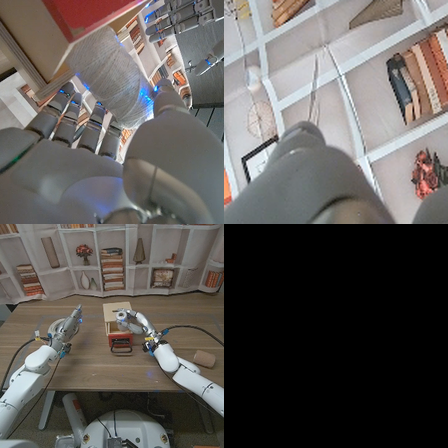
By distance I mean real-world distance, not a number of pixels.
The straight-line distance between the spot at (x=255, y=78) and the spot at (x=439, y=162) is 42 centimeters.
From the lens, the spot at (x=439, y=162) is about 54 centimeters away.
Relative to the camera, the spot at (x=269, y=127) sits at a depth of 74 centimeters.
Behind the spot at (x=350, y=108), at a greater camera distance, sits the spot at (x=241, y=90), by 14 centimeters.
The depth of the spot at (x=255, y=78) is 76 centimeters.
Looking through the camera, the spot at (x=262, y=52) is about 77 centimeters away.
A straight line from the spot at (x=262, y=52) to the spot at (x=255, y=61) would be 2 centimeters long.
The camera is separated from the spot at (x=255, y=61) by 77 centimeters.
